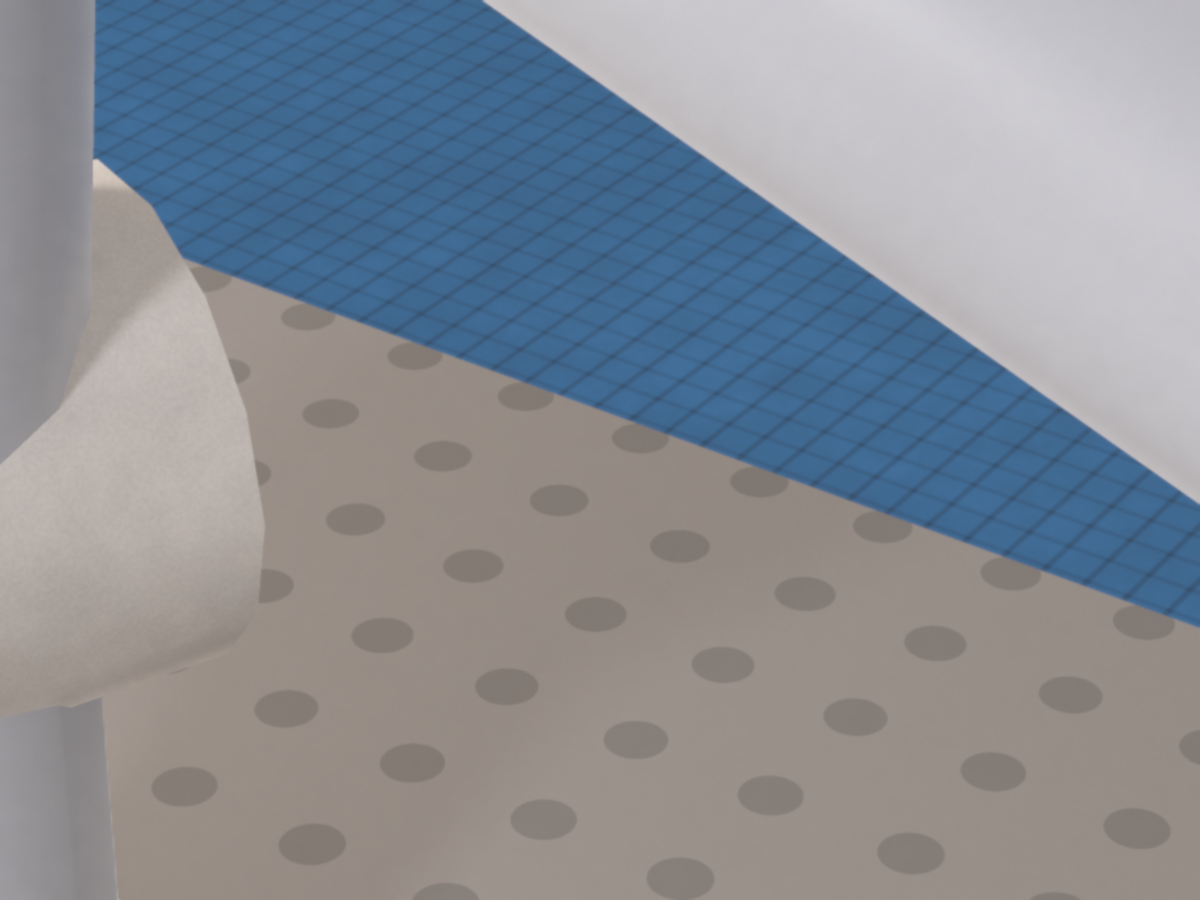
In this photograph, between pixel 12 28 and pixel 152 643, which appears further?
pixel 152 643

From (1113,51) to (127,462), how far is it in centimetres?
24.7

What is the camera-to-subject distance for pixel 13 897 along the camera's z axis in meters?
0.723

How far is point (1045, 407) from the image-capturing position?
2.427m

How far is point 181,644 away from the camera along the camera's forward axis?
0.711 meters

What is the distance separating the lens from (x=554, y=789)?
3.034 feet

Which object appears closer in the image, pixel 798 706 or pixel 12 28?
pixel 12 28

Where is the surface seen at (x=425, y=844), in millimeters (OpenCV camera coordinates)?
(-42, 95, 906)

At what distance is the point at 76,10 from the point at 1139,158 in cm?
21.2

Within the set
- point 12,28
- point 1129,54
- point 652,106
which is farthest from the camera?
point 12,28

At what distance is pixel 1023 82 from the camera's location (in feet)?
1.625

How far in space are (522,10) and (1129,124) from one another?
9.1cm

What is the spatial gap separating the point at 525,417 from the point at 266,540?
95 millimetres

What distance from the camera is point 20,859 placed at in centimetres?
72.0

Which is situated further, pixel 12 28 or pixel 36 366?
pixel 36 366

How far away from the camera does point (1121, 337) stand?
505 mm

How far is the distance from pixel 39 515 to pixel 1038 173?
24.1cm

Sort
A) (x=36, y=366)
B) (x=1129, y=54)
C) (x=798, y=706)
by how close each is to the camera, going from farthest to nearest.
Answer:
(x=798, y=706)
(x=36, y=366)
(x=1129, y=54)

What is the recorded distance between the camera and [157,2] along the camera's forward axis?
2.942 m

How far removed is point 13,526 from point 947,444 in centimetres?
174.8

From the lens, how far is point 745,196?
2672mm

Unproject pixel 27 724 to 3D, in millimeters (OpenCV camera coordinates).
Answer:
(-108, 52, 707)

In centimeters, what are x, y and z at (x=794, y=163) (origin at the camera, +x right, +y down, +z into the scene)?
(2.7, -3.9, 51.6)
